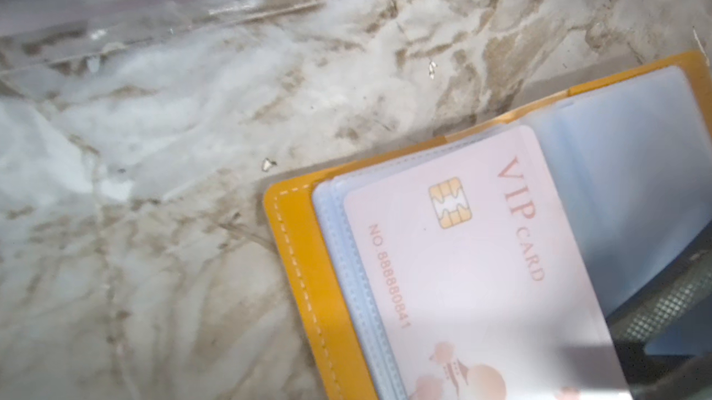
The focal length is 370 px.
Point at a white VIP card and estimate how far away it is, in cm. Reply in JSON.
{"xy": [497, 334], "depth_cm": 9.5}
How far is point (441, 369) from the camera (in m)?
0.09
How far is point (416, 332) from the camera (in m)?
0.10
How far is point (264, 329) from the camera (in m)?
0.10
